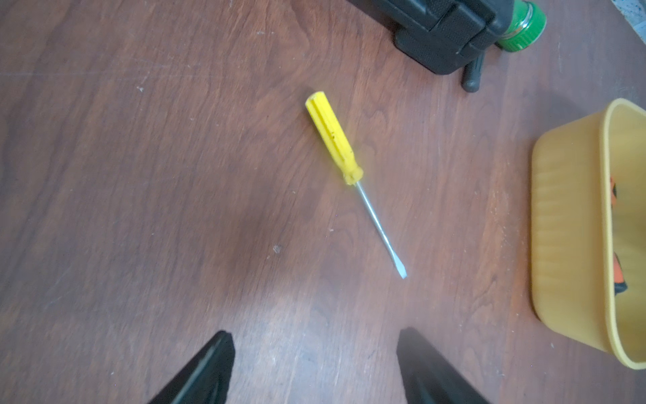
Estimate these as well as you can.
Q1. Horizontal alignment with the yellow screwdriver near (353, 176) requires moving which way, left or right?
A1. right

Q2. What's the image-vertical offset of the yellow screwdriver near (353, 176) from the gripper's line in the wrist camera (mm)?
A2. up 27

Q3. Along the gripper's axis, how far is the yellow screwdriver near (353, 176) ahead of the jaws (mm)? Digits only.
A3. 107

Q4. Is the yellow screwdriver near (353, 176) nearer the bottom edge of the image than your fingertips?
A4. no

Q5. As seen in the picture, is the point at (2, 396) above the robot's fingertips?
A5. no

